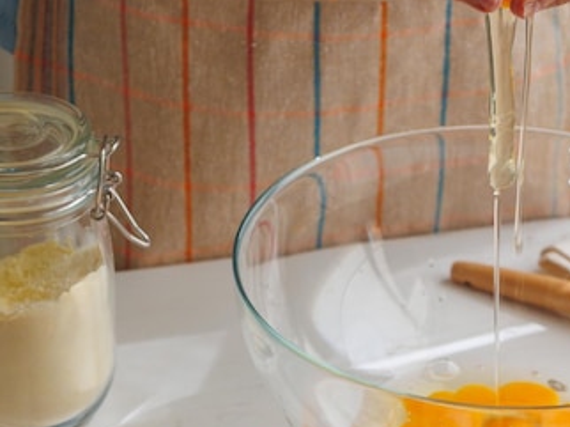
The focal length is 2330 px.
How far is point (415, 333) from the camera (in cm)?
125.9
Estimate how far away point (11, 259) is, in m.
1.129
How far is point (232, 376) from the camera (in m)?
1.235
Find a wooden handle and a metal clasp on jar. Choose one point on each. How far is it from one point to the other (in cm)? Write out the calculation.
Wooden handle: at (551, 293), depth ~ 126.5 cm
Metal clasp on jar: at (114, 197), depth ~ 118.3 cm
Gap in the image plane ~ 23.3 cm
Depth gap = 126.5 - 118.3 = 8.2 cm
Total distance = sqrt(gap in the image plane**2 + depth gap**2) = sqrt(23.3**2 + 8.2**2) = 24.7 cm
